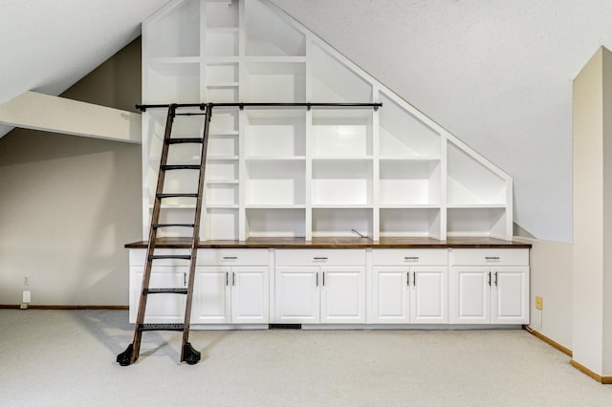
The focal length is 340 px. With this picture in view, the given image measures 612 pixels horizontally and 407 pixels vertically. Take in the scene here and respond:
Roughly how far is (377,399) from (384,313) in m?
1.15

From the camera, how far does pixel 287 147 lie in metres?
3.93

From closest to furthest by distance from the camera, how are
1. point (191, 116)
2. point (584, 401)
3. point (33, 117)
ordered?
point (584, 401), point (33, 117), point (191, 116)

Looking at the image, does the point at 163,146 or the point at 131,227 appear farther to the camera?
the point at 131,227

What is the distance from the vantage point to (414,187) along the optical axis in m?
3.95

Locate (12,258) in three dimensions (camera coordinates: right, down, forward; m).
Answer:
(-3.52, 0.66, 4.04)

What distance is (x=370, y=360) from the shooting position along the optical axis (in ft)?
8.82

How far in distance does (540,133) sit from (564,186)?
1.68 feet

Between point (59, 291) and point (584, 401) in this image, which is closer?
point (584, 401)

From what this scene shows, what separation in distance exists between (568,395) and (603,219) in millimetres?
1210

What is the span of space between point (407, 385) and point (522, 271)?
177 cm

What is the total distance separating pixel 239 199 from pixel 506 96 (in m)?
2.62

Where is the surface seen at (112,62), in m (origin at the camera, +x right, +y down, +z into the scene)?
(-2.31, -1.69, 4.01)

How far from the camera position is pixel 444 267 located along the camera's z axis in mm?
3266

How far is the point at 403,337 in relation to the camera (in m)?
3.14

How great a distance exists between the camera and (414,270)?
10.7 feet

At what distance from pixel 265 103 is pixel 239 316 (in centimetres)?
218

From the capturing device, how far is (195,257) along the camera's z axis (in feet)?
9.52

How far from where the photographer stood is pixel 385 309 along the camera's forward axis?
326 cm

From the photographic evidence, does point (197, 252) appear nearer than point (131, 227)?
Yes

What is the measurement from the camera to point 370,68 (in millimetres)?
3449

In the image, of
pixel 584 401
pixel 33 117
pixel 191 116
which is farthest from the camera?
pixel 191 116

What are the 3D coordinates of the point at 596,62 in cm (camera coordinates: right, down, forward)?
(196, -95, 227)
